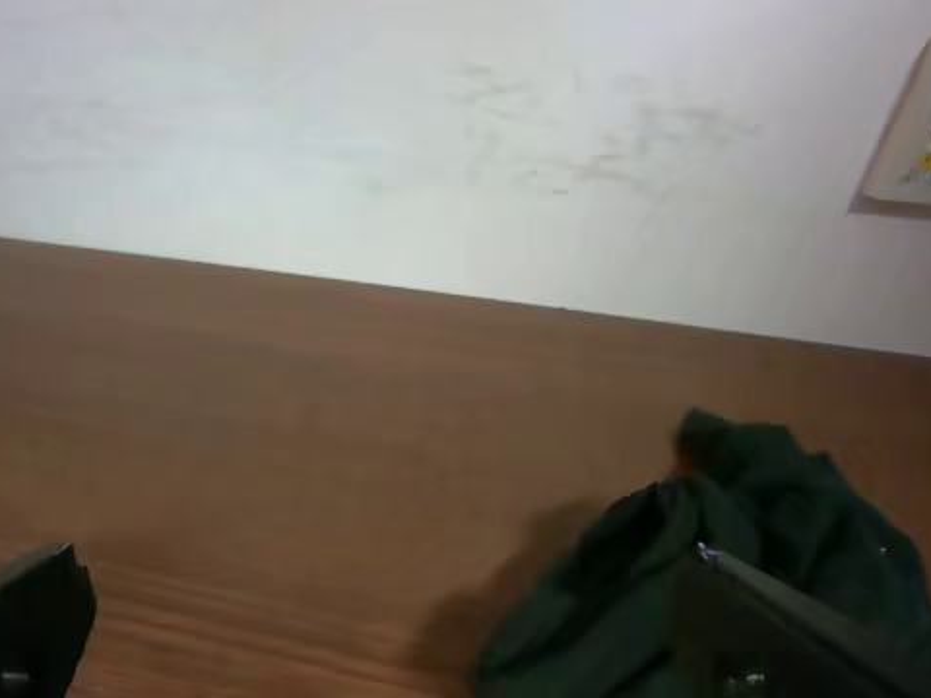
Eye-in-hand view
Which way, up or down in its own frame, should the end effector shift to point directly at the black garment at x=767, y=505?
It's down in the gripper's frame.

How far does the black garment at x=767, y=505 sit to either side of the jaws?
For the black garment at x=767, y=505: 18.7 cm right.

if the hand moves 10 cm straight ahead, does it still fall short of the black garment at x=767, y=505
yes

